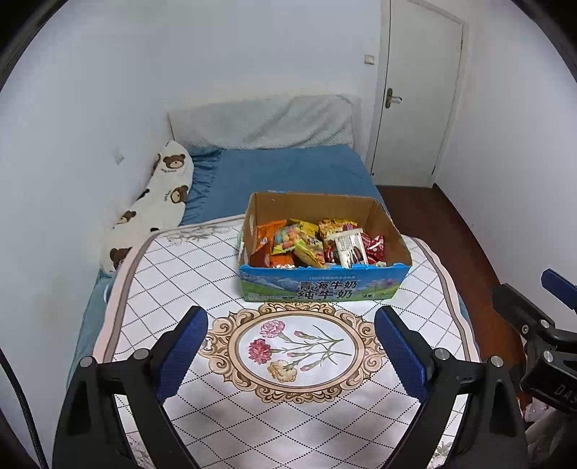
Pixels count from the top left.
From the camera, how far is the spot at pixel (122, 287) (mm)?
391 mm
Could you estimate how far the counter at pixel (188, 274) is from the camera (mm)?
436 mm
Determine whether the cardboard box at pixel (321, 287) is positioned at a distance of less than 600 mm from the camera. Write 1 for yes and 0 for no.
1
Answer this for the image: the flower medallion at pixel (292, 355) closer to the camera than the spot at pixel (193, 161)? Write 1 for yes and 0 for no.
1
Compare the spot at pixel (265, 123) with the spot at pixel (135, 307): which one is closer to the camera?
the spot at pixel (135, 307)
